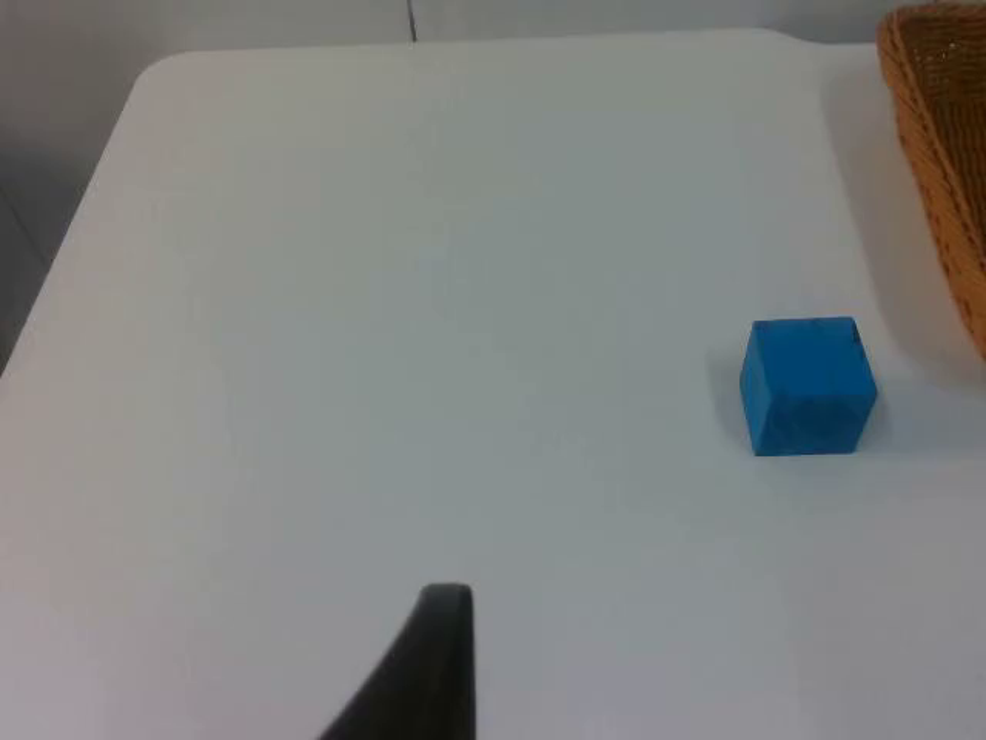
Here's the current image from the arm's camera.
Which one's further back, the blue cube or the wicker basket?
Answer:
wicker basket
Could you tell me the width of the blue cube (centimeters)?
Answer:
6.7
